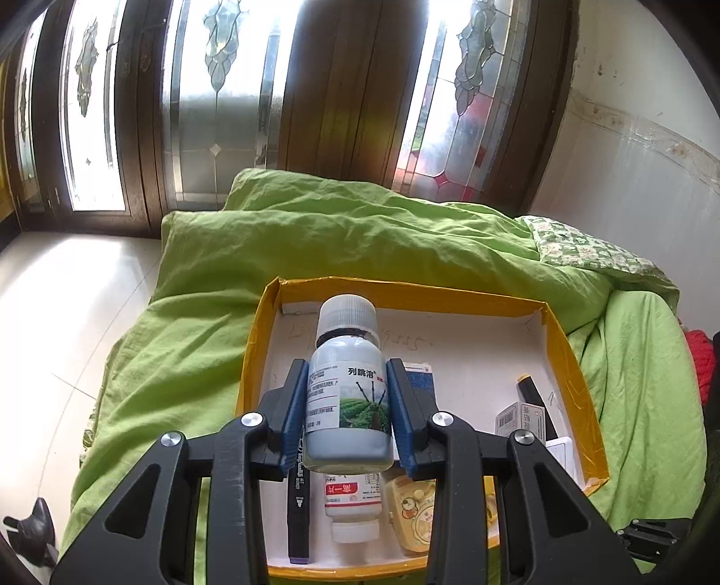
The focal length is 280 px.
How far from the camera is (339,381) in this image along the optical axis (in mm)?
95

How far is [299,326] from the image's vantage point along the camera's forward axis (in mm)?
250

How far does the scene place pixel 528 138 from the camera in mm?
743

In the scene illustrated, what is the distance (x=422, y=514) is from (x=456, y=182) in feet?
3.370

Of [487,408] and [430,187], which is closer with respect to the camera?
[487,408]

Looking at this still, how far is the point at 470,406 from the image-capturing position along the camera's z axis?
0.217 metres

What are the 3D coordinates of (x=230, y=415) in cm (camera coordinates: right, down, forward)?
(-8.3, 8.6, 17.4)

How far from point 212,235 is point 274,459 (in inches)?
9.48

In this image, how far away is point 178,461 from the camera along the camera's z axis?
0.054 meters

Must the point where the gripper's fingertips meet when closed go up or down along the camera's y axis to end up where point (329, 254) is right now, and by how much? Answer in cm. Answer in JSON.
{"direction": "up", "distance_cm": 7.8}

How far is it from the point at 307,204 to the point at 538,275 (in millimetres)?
342

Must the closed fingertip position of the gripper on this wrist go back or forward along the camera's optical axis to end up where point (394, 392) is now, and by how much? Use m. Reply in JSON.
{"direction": "back", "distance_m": 0.037}

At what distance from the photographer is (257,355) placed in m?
0.191

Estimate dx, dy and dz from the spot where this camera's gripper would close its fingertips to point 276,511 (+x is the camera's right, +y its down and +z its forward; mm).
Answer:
(-45, 106, 6)

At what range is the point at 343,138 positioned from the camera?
0.825 meters

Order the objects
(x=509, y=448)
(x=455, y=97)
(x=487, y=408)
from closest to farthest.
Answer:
(x=509, y=448), (x=487, y=408), (x=455, y=97)

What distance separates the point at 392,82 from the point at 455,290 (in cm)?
79.4

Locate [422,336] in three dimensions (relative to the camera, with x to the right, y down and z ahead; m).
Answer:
(0.074, 0.040, 0.262)

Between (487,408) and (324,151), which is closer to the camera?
(487,408)

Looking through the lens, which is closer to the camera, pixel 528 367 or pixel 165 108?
pixel 528 367

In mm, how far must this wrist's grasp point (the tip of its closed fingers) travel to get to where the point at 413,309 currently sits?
159

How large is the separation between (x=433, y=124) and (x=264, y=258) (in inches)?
33.17

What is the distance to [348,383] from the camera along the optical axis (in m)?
0.094

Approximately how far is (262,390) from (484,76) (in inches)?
42.01

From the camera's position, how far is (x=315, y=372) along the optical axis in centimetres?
10.2

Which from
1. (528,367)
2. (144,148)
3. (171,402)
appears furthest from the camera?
(144,148)

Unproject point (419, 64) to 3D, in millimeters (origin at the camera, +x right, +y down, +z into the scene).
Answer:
(233, -737, 632)
